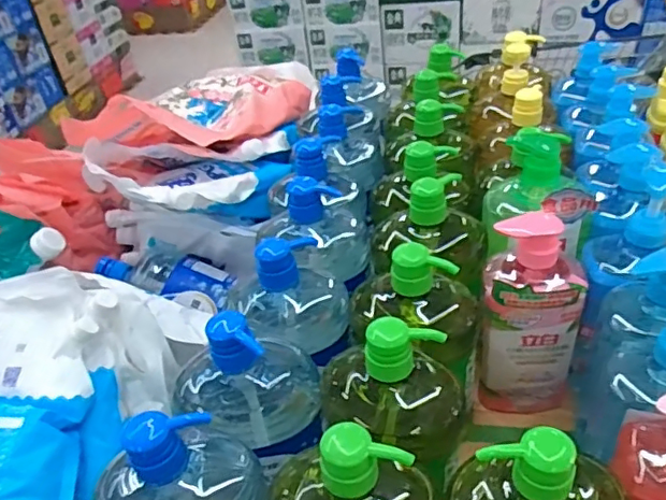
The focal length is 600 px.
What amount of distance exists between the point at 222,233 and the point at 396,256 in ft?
1.110

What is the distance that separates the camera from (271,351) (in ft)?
1.658

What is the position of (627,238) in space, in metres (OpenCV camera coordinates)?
(0.272, -0.011, 0.547)

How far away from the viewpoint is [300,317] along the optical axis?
0.570 meters

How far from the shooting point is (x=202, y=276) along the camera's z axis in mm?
771

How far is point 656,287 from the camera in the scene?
1.602ft

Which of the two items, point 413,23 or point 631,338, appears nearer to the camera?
point 631,338

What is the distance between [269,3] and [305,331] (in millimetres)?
1812

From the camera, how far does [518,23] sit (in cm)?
203.0

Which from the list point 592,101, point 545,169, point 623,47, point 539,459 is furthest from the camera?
point 623,47

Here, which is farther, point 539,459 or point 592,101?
point 592,101

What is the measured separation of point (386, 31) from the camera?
2138 millimetres

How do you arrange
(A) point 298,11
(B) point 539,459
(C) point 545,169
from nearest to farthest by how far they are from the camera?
(B) point 539,459 → (C) point 545,169 → (A) point 298,11

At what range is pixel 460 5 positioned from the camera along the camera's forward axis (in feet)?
6.683

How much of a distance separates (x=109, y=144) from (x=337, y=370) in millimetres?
491

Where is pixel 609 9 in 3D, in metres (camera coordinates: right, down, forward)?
(0.908, -0.787, 1.979)

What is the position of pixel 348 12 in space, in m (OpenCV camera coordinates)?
(0.057, -0.821, 2.134)

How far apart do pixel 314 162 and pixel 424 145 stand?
128 millimetres

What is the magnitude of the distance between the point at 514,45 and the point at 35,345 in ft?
2.299

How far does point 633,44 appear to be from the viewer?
1931 millimetres

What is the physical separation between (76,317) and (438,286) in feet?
1.278

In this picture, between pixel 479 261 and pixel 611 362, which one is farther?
pixel 479 261

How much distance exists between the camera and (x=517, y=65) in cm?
81.6
